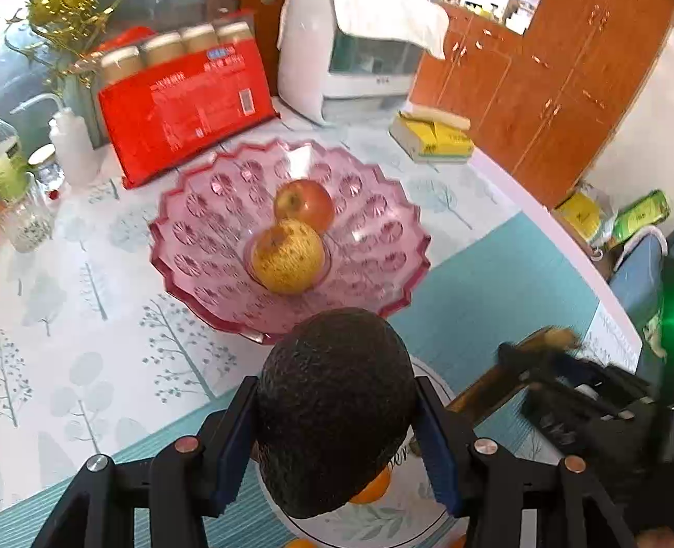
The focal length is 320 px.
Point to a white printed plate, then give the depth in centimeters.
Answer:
(385, 528), 20.7 centimeters

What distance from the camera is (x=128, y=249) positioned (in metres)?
0.322

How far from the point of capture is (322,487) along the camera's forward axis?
82mm

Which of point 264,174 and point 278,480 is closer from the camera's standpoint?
point 278,480

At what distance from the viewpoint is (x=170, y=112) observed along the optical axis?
0.354m

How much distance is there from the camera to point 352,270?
0.344 metres

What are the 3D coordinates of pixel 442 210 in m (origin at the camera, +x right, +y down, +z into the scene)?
(0.162, -0.100, 0.467)

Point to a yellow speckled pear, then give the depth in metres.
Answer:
(288,256), 0.284 metres

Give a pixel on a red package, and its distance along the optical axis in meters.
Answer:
(188, 107), 0.373 meters

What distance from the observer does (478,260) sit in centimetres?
41.8

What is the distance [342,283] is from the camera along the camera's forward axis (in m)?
0.332

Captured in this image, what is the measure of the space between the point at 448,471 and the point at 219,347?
10.09 inches

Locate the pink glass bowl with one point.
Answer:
(209, 242)

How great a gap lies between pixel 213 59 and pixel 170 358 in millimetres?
412

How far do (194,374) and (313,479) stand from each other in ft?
0.713

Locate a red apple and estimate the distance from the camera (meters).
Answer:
(305,206), 0.332 meters

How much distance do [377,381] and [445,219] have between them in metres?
0.408

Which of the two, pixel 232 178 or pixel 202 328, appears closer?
pixel 202 328

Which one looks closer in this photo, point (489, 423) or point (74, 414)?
point (74, 414)

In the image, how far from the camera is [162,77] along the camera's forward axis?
32.0 centimetres

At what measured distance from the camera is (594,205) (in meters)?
1.443

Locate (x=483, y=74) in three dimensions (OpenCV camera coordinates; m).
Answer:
(0.898, -1.246, 1.536)

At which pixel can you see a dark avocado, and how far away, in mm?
(336, 413), 85 mm
